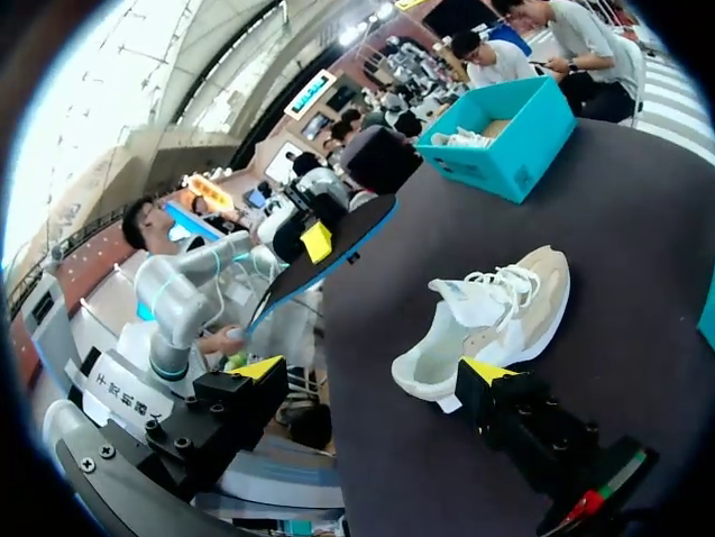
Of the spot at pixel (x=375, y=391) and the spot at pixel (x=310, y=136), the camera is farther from the spot at pixel (x=310, y=136).
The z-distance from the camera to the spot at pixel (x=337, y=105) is 558 cm.
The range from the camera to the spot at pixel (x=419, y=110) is 377 cm.
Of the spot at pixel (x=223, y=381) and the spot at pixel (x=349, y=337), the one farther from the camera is the spot at pixel (x=349, y=337).
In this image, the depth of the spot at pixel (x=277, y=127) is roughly 574 cm.
